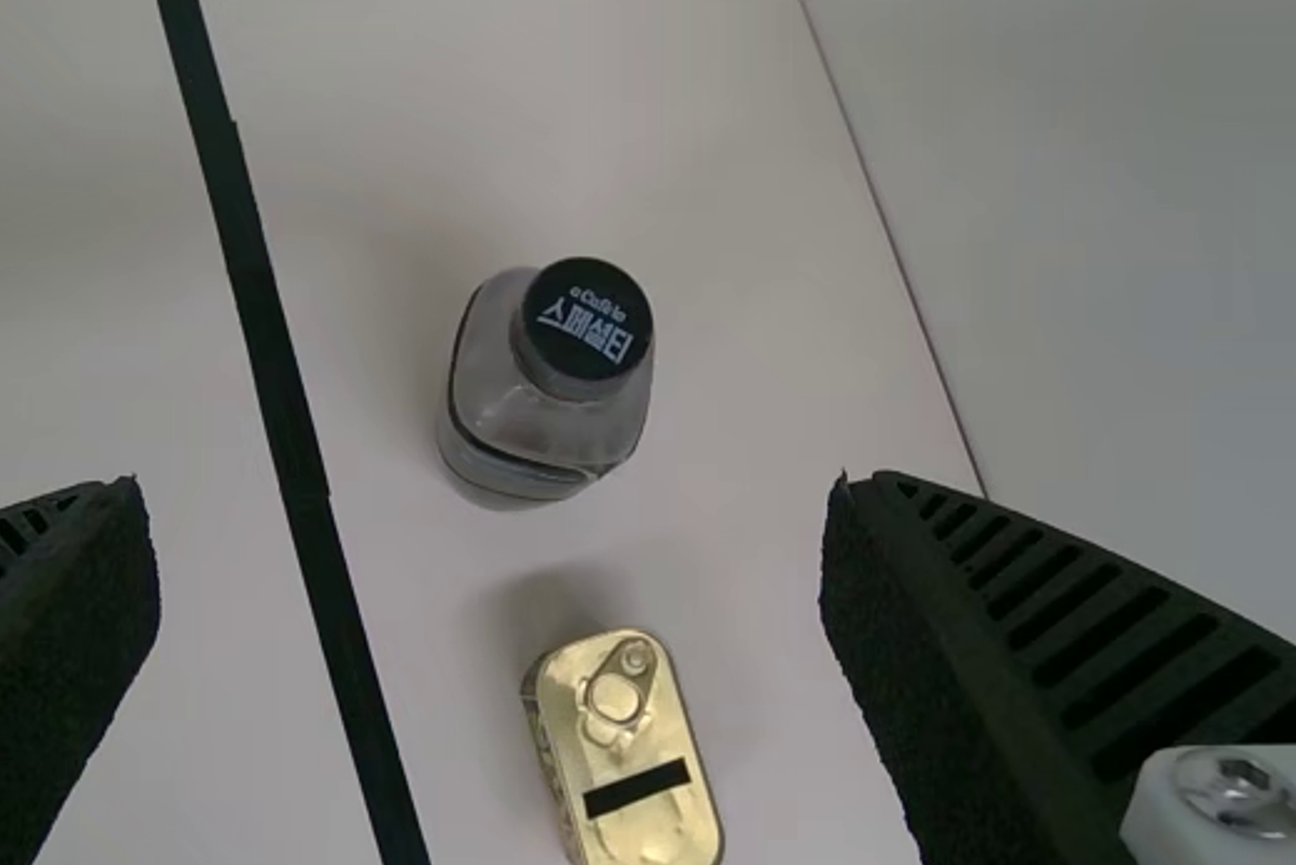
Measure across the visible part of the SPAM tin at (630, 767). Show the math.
Physical size ≈ 5.7 cm
Opposite edges: (550, 792), (693, 748)
Size in pixels = sqrt((693 - 550)^2 + (792 - 748)^2) = 150 px
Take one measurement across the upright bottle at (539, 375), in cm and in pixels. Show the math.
Physical size ≈ 6.5 cm
Opposite edges: (448, 362), (648, 391)
Size in pixels = sqrt((648 - 448)^2 + (391 - 362)^2) = 202 px
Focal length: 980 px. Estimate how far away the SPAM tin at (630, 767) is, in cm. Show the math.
Depth = focal length * physical size / size in pixels = 980 * 5.7 / 150 = 37.2 cm
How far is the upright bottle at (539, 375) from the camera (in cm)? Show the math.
Depth = focal length * physical size / size in pixels = 980 * 6.5 / 202 = 31.5 cm
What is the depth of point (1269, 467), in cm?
34.2
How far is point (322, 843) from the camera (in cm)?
38.5
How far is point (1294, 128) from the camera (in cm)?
30.7
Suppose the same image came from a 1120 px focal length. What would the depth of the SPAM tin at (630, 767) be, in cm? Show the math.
Depth = focal length * physical size / size in pixels = 1120 * 5.7 / 150 = 42.6 cm
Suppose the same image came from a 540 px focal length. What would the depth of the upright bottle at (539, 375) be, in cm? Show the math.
Depth = focal length * physical size / size in pixels = 540 * 6.5 / 202 = 17.4 cm
